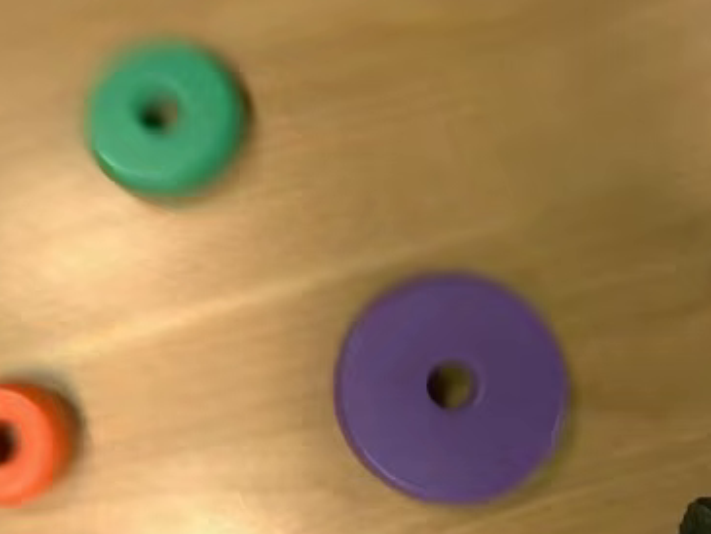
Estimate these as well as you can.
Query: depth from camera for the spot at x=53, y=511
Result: 25.1 centimetres.
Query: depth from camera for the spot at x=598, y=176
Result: 26.5 centimetres.
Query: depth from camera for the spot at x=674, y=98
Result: 26.9 centimetres.
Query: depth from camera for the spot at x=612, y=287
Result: 25.9 centimetres.
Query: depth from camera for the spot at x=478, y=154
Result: 26.7 centimetres.
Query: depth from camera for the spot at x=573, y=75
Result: 27.0 centimetres.
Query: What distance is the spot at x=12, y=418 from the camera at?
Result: 23.8 centimetres.
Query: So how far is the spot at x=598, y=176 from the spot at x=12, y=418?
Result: 21.0 centimetres.
